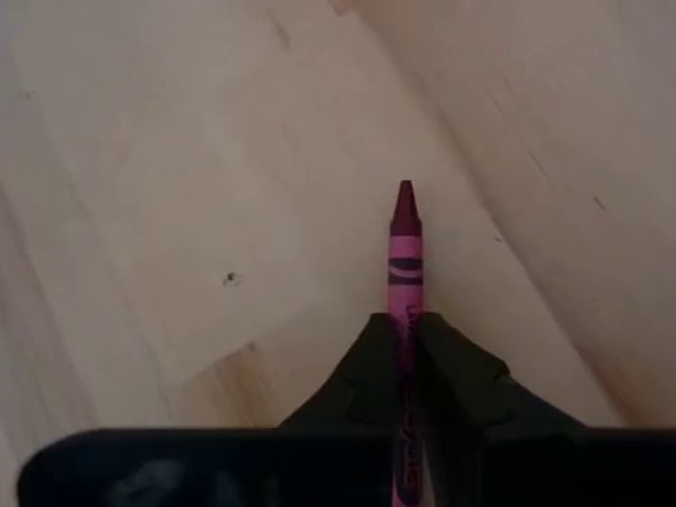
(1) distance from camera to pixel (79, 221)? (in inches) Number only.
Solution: 4.5
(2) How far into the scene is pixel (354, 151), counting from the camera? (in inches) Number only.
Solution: 4.1
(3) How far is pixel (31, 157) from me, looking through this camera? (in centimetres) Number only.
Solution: 11.9
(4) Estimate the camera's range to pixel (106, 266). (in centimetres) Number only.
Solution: 11.2
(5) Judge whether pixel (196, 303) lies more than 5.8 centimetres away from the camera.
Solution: yes
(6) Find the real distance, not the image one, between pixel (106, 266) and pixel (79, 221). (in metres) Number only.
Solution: 0.013
